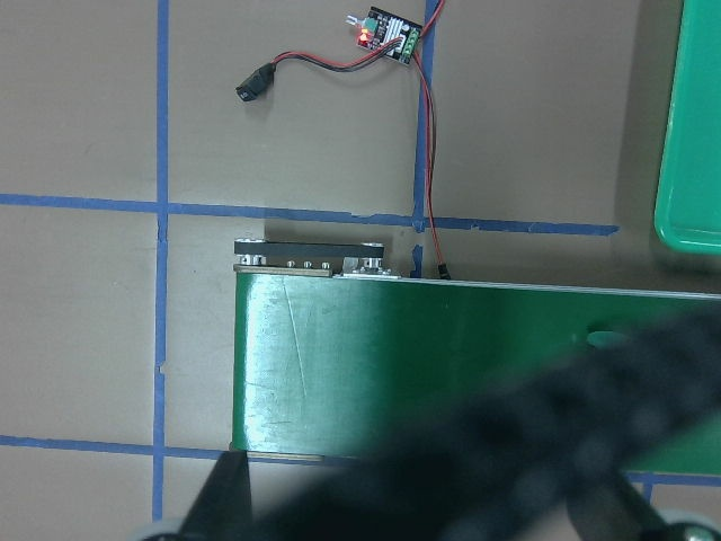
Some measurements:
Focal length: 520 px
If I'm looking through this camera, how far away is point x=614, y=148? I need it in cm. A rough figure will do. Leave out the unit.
48
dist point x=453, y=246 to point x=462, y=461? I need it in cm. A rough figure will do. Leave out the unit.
34
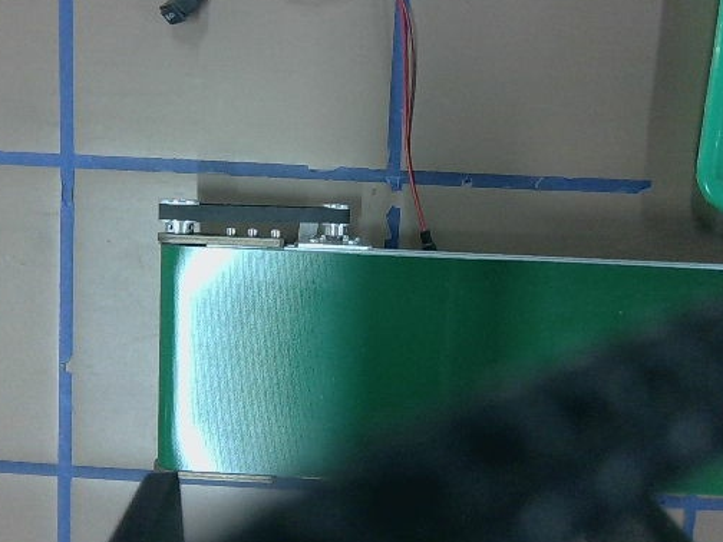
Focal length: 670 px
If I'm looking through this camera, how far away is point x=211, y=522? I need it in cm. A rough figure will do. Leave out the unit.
52
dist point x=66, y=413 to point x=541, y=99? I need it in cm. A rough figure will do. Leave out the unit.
42
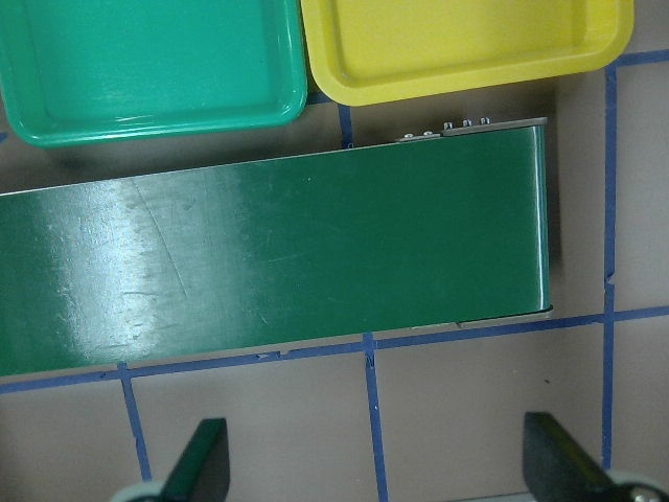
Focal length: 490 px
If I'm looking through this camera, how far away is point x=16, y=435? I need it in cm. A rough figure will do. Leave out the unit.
49
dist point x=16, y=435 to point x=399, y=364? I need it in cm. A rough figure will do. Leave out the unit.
40
